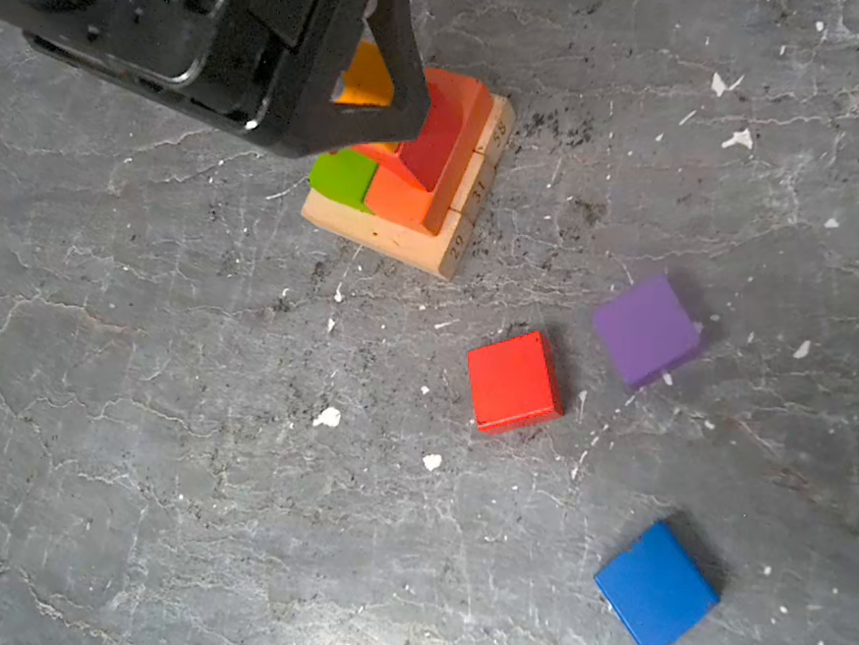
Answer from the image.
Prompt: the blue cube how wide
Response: 0.030m

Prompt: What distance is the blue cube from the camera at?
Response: 0.214m

